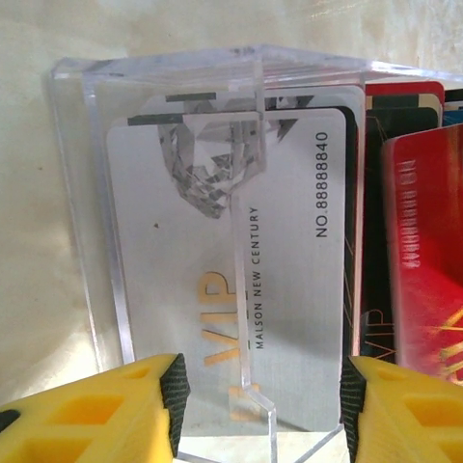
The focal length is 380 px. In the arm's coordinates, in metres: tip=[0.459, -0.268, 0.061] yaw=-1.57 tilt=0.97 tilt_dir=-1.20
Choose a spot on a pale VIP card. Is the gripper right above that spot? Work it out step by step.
Pale VIP card: pixel (200, 332)
Spot straight below the gripper: (225, 358)
Offset right in the image ≈ -0.002 m
Offset up in the image ≈ 0.006 m
Image right, in the arm's axes = (cos(yaw), sin(yaw)) = (cos(-1.57), sin(-1.57)) = (0.001, -1.000)
Image up, in the arm's axes = (-sin(yaw), cos(yaw)) = (1.000, 0.001)
Move = offset right * image right + offset up * image up = -0.002 * (0.001, -1.000) + 0.006 * (1.000, 0.001) = (0.006, 0.002) m
Goal = tip + move = (0.459, -0.268) + (0.006, 0.002) = (0.465, -0.266) m
Distance to move = sqrt(0.006^2 + 0.002^2) = 0.006 m
Lined up (within 0.02 m)? 0.006 < 0.02, so yes
